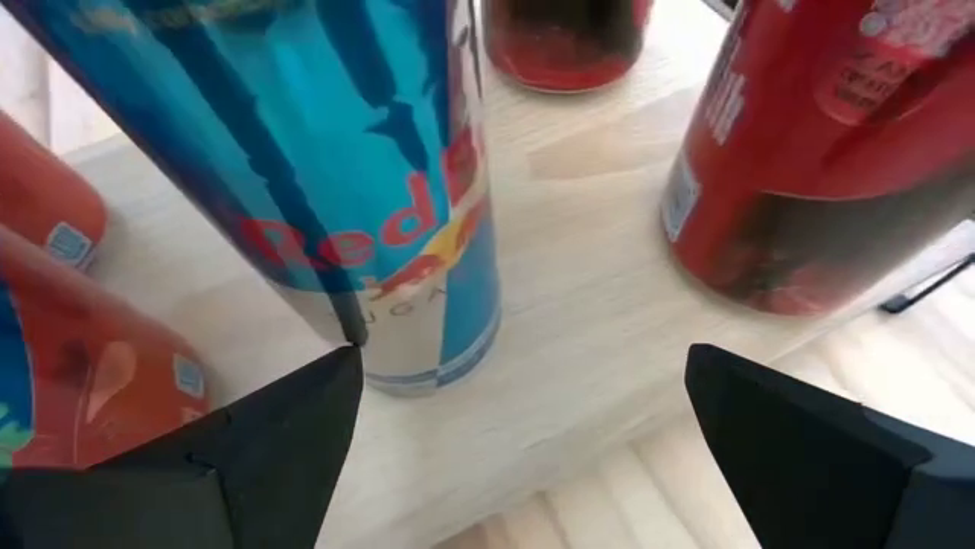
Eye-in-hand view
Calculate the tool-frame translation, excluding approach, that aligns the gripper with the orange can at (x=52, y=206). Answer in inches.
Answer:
The gripper should go 6.0 inches to the left and 0.8 inches up.
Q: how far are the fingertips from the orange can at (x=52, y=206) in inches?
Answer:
Close to 6.6 inches.
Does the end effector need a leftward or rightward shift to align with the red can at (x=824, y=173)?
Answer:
Right for the red can at (x=824, y=173).
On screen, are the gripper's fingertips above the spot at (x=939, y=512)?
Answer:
Yes.
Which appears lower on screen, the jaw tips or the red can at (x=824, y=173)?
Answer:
In the picture, the jaw tips appear lower than the red can at (x=824, y=173).
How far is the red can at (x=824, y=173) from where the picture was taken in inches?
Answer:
Its depth is about 3.8 inches.
